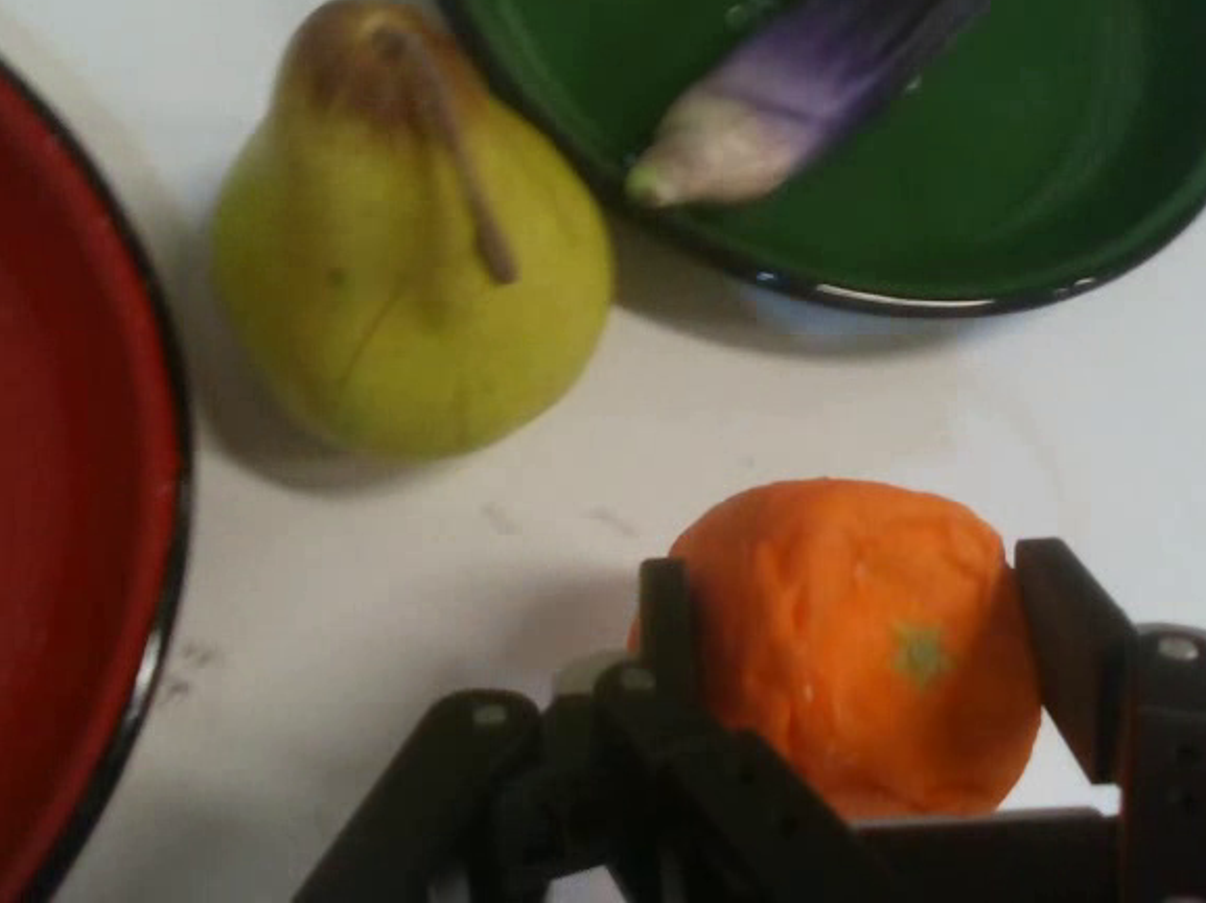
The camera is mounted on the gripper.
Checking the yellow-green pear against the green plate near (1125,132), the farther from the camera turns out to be the green plate.
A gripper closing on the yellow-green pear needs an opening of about seventy millimetres.
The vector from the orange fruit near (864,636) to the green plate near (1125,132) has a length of two hundred twenty millimetres.
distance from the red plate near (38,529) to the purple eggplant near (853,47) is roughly one hundred ninety-six millimetres
